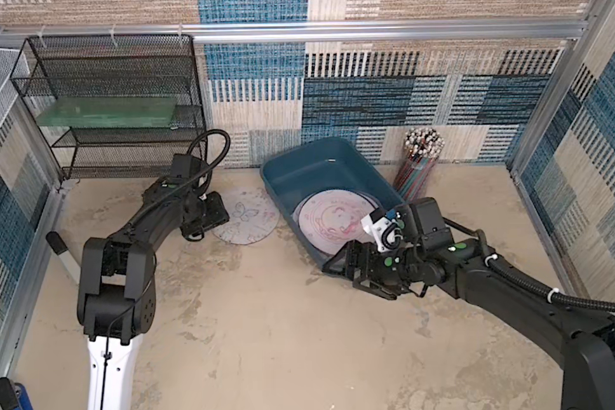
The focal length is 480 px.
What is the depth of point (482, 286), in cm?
60.3
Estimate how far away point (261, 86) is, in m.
1.095
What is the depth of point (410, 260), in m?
0.748
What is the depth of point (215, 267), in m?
1.052
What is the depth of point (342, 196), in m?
1.110
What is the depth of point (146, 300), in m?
0.656
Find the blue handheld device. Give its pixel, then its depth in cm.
(13, 396), 83.7 cm
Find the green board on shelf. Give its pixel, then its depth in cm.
(68, 112), 99.7 cm
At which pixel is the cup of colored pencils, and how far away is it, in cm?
(423, 145), 102.9 cm
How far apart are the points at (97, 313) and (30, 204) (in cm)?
63.3
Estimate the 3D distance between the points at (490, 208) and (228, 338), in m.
0.692
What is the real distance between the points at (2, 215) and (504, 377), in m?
1.061
